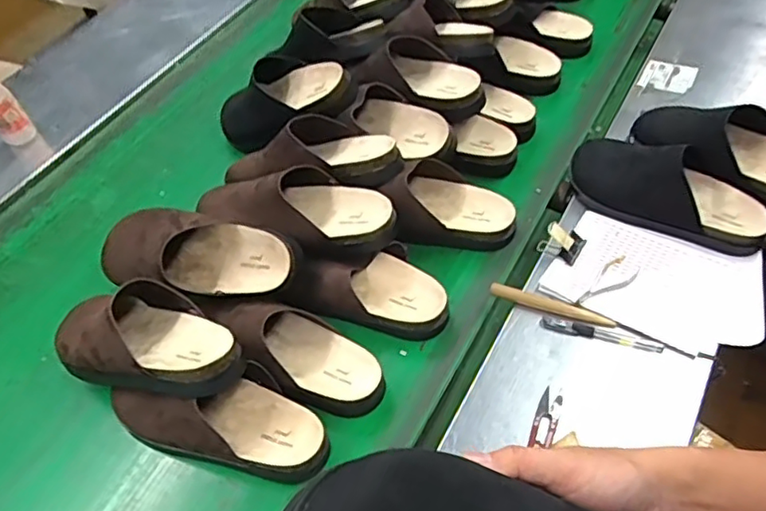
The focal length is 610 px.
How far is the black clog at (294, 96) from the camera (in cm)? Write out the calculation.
Edges: (221, 129), (349, 73)
Actual size ≈ 21.2 cm
Size in pixels = √((349 - 221)² + (129 - 73)²) = 140 px
Distance = focal length · actual size / size in pixels = 610 · 21.2 / 140 = 92.4 cm
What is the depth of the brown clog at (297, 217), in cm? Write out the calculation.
Edges: (224, 185), (389, 245)
Actual size ≈ 23.3 cm
Size in pixels = √((389 - 224)² + (245 - 185)²) = 176 px
Distance = focal length · actual size / size in pixels = 610 · 23.3 / 176 = 80.8 cm
